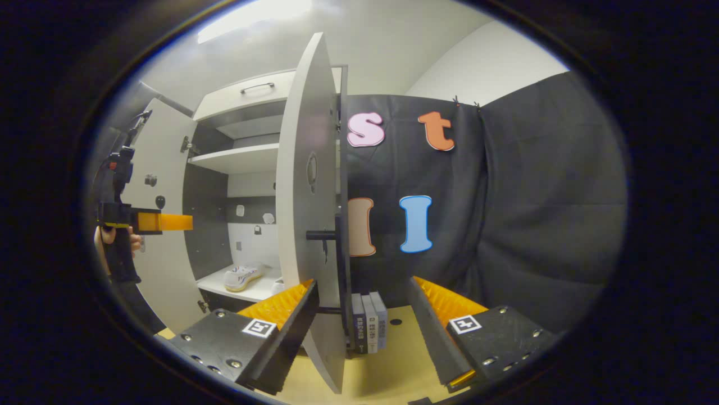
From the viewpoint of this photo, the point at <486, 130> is 77 cm away.
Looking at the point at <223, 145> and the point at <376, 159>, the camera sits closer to the point at <223, 145>.
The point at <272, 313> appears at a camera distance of 8 cm.
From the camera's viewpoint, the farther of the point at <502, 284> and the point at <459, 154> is the point at <459, 154>.
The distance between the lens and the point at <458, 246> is 81 cm.
